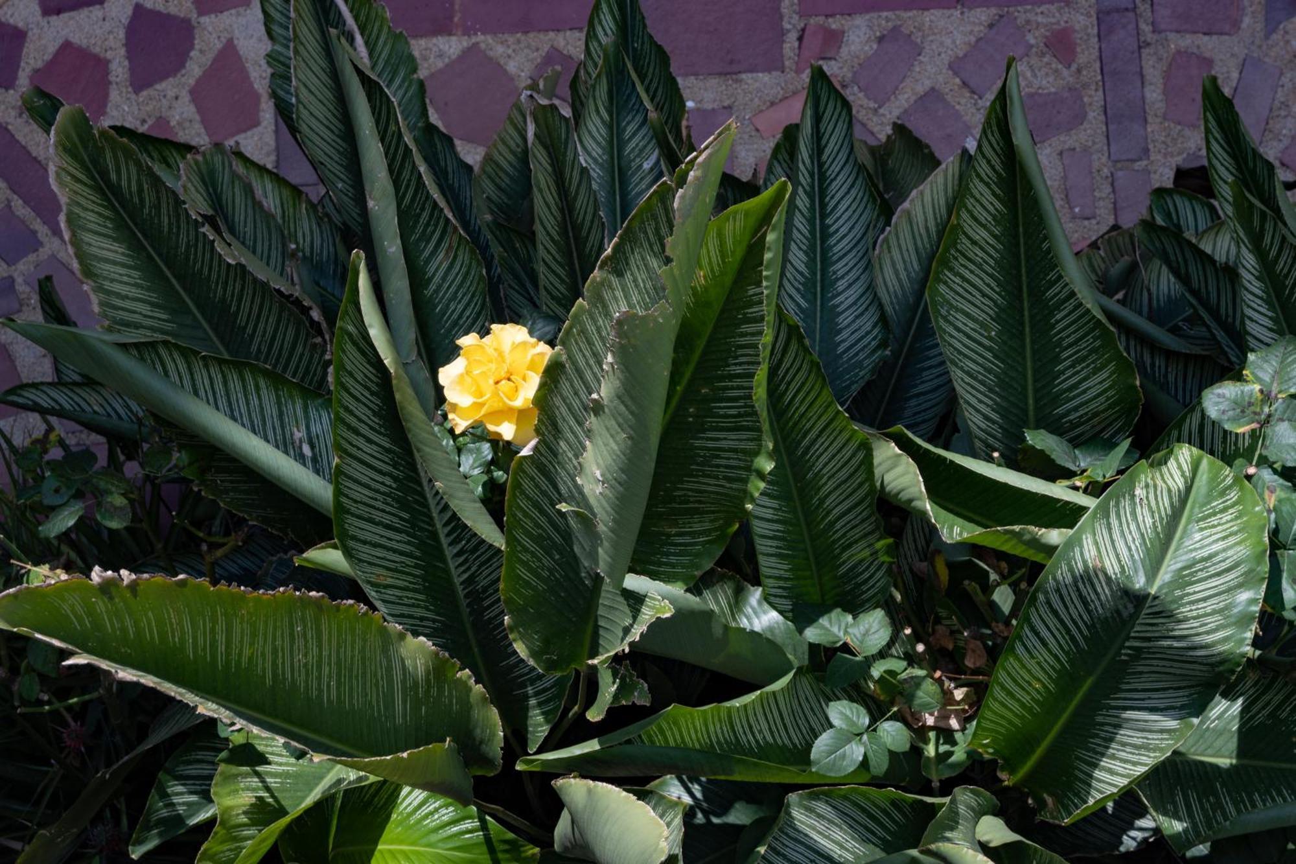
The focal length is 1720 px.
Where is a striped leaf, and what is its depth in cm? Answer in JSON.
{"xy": [604, 436], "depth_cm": 106.4}
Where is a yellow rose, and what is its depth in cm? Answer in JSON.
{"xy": [495, 382], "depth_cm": 117.5}
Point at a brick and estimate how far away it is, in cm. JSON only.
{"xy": [1122, 85], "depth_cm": 222.7}
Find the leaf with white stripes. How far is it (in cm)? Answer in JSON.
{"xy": [418, 538], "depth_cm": 121.0}
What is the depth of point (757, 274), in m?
1.06
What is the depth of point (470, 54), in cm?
229.9
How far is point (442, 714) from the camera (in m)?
1.16
